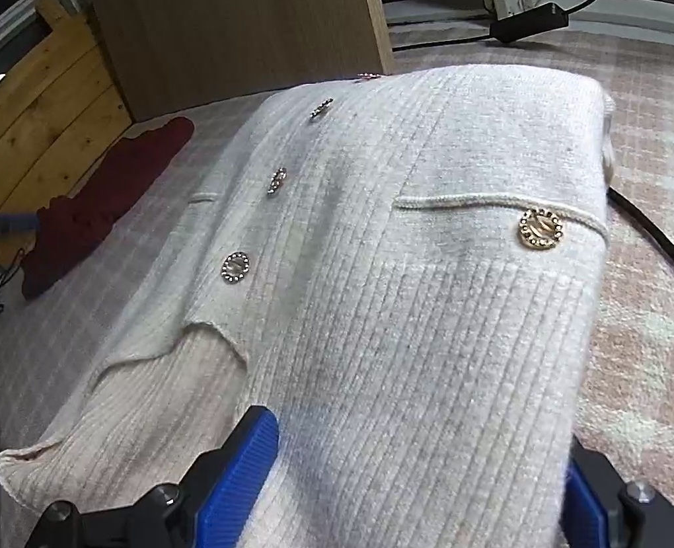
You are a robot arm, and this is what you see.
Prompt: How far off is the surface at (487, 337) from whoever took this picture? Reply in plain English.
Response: The surface at (487, 337) sits 8.9 centimetres from the camera.

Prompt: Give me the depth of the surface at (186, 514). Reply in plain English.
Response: The image puts the surface at (186, 514) at a depth of 7.0 centimetres.

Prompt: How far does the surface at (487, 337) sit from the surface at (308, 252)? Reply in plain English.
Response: The surface at (308, 252) and the surface at (487, 337) are 6.5 centimetres apart.

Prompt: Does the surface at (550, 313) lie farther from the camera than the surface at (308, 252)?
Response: No.

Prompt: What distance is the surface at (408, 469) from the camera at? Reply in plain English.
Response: Measured from the camera, the surface at (408, 469) is 8.4 centimetres away.

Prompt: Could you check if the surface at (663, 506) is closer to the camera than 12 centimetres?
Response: Yes.

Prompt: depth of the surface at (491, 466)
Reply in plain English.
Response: The surface at (491, 466) sits 7.6 centimetres from the camera.

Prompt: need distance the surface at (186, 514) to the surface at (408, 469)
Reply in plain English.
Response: The Euclidean distance from the surface at (186, 514) to the surface at (408, 469) measures 5.1 centimetres.

